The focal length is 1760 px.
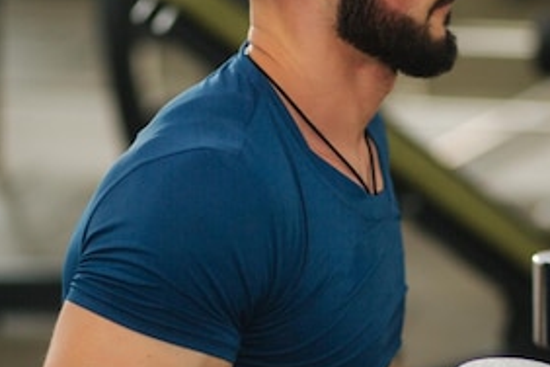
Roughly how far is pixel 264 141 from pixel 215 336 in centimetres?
17

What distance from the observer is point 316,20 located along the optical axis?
1.42 metres

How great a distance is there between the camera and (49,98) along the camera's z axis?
5950 mm

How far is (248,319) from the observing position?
51.8 inches

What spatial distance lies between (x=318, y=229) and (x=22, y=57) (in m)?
5.39

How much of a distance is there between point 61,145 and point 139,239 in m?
4.11

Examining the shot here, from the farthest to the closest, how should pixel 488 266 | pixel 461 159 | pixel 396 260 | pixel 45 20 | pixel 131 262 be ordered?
pixel 45 20 → pixel 461 159 → pixel 488 266 → pixel 396 260 → pixel 131 262

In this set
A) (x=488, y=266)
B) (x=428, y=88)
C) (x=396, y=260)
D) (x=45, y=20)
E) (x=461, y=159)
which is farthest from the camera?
(x=45, y=20)

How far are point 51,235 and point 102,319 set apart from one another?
3.21m

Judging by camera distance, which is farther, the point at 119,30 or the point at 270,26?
the point at 119,30

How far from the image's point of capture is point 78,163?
5.13 m

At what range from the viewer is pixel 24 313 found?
12.3ft

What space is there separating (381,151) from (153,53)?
5.47 m

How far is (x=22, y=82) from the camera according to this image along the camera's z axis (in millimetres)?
6171

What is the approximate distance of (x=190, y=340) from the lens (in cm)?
126

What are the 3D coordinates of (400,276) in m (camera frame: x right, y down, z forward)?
(0.11, 0.08, 1.48)

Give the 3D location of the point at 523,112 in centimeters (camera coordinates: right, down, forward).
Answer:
(81, -23, 575)

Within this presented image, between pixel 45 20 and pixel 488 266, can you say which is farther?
pixel 45 20

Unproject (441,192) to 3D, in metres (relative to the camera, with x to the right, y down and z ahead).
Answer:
(0.27, 0.01, 2.80)

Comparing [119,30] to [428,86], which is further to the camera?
[428,86]

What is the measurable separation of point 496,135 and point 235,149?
4.13 m

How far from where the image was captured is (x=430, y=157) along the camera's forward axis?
9.32 ft

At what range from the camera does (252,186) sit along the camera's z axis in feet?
4.30
